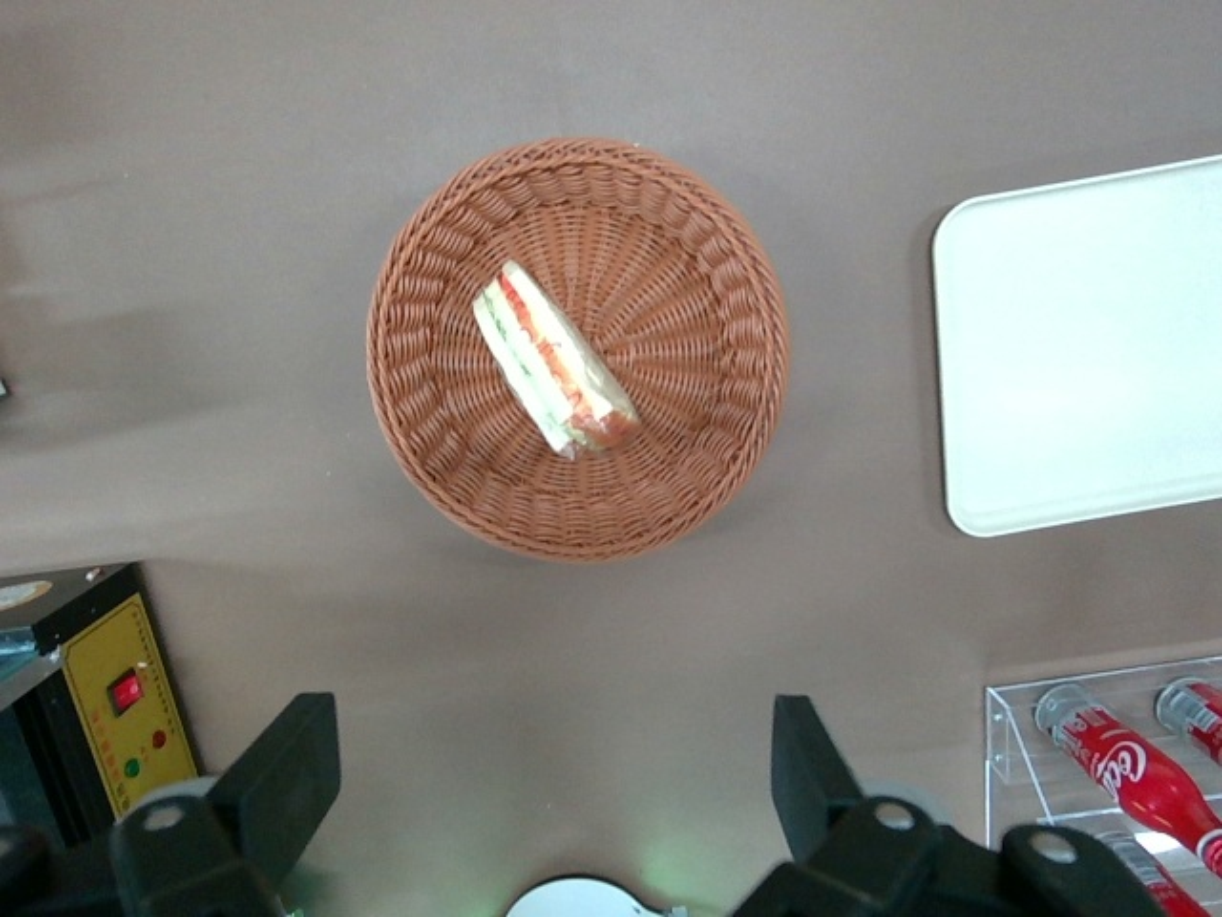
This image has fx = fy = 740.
I need the width of the reddish-brown wicker basket located at (652, 262).
About 0.289 m.
